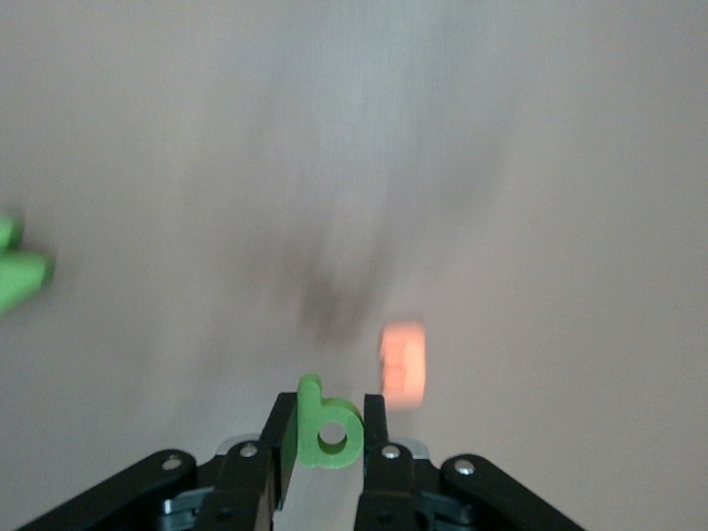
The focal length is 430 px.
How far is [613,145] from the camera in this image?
0.202 metres

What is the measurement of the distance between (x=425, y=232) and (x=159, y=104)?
0.418 ft

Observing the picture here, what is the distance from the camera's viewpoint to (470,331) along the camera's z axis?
208mm

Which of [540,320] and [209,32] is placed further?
[540,320]

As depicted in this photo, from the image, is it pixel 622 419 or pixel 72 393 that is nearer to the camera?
pixel 72 393

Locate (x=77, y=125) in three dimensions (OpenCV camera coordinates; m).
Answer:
(-0.117, -0.060, 0.177)

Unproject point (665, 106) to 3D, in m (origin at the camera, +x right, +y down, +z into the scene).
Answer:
(0.146, -0.078, 0.202)

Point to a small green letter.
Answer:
(328, 428)

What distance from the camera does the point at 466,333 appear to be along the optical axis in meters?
0.208

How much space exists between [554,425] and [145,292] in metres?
0.211

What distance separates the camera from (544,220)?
204 millimetres

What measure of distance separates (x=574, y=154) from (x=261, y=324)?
16.7 centimetres

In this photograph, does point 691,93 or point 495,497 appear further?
point 691,93

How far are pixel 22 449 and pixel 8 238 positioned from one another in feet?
0.316

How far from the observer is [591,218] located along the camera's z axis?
0.676 ft

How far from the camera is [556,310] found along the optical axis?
211 millimetres

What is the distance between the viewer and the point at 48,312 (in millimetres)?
186

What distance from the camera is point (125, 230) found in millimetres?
185
